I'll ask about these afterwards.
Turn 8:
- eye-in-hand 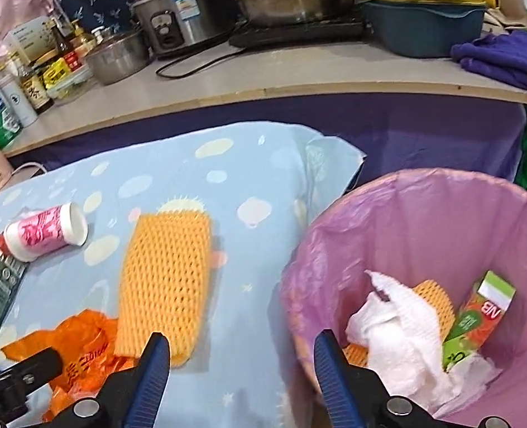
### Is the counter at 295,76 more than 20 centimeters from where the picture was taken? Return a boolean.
True

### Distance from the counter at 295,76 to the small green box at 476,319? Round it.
42 centimeters.

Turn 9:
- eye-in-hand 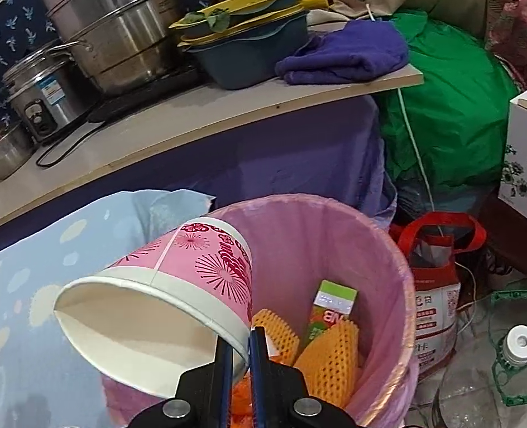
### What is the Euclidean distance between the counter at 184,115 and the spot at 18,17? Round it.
85 centimeters.

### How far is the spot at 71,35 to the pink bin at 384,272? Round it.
73 centimeters.

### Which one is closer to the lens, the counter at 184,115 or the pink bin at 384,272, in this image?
The pink bin.

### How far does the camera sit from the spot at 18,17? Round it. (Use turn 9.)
79 centimeters.

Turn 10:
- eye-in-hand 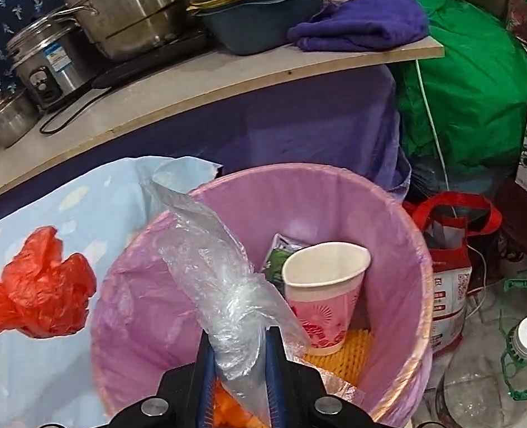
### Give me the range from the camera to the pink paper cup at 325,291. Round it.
25 centimeters.

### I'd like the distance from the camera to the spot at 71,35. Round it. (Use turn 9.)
58 centimeters.

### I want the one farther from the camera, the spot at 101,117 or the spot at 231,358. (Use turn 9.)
The spot at 101,117.

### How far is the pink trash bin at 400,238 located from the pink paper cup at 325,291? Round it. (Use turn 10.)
7 centimeters.

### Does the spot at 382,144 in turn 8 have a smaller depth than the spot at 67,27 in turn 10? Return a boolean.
True

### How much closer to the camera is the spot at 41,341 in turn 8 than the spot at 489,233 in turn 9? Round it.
40 centimeters.

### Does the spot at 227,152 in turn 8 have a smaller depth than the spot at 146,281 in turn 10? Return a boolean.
False

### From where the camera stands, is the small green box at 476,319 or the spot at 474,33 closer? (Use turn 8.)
The small green box at 476,319.

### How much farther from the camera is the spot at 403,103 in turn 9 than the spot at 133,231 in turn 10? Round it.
20 centimeters.

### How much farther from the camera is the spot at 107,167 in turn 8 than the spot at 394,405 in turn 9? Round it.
33 centimeters.

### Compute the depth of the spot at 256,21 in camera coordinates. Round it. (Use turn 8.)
66 centimeters.

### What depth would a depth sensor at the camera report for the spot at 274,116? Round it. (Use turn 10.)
58 centimeters.

